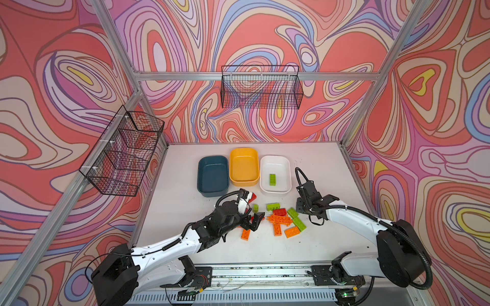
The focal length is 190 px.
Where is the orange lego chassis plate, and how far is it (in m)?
(284, 220), 0.884 m
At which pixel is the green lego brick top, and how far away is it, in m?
(269, 207), 0.930 m
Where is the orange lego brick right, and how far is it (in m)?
(289, 232), 0.851 m
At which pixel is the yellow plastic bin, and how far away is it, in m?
(245, 165), 1.110 m
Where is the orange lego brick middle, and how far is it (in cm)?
(277, 229), 86.8 cm
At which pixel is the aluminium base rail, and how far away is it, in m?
(289, 282), 0.737 m
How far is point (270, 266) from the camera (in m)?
0.782
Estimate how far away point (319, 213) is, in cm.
63.8
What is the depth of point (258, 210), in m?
0.931
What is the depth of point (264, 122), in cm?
117.8
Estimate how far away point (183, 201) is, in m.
0.971
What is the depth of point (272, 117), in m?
1.155
